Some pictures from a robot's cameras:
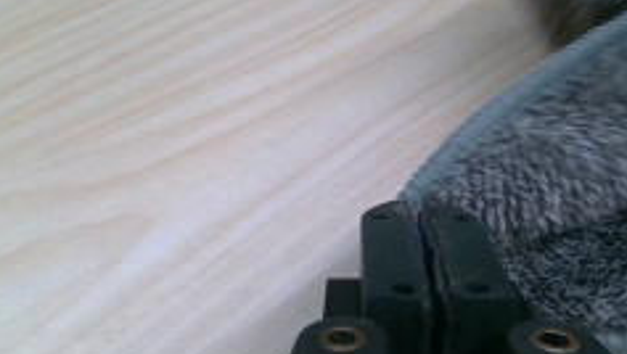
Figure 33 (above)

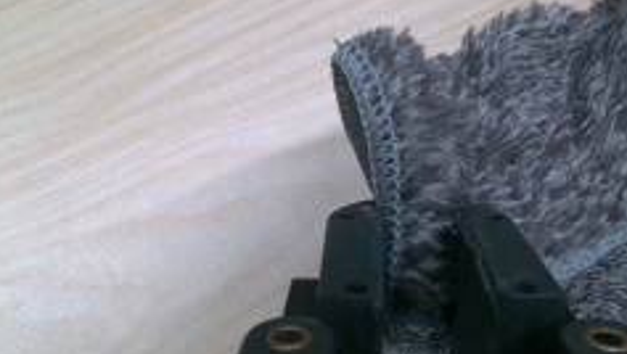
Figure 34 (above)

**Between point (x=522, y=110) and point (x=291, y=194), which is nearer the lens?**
point (x=522, y=110)

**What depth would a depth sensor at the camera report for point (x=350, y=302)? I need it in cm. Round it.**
8 cm

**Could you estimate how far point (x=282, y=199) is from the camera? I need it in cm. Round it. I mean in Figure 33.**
15 cm

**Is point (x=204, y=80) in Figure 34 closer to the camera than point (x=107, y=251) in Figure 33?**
no

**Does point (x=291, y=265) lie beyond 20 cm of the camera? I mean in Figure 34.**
no

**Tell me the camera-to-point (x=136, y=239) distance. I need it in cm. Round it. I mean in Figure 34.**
16 cm

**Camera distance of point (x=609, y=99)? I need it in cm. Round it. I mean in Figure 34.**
15 cm

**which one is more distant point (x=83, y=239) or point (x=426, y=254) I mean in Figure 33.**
point (x=83, y=239)

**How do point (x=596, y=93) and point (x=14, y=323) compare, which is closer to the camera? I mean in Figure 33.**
point (x=596, y=93)

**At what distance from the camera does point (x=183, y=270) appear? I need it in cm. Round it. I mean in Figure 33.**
14 cm

